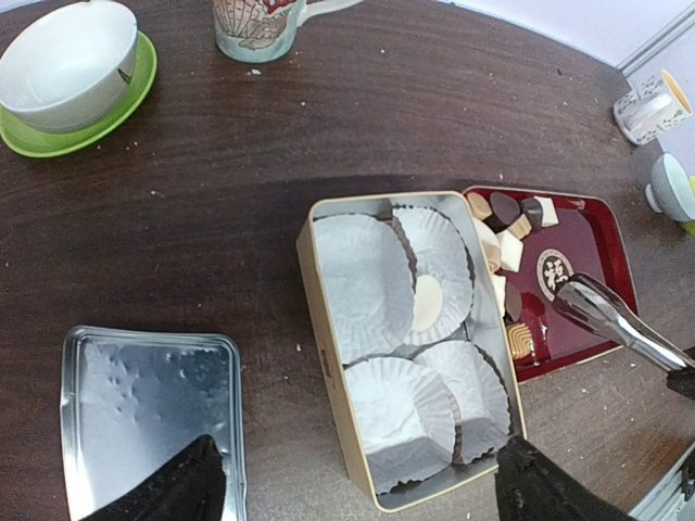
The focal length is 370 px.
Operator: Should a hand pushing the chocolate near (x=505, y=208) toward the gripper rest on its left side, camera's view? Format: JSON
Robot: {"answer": "no"}
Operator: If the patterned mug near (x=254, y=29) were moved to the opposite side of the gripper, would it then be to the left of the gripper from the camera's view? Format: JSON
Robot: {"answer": "no"}
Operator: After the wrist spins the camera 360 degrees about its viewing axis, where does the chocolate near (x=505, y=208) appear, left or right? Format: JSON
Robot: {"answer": "right"}
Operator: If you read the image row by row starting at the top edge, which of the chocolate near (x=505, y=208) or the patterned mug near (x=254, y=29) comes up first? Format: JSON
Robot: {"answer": "the patterned mug"}
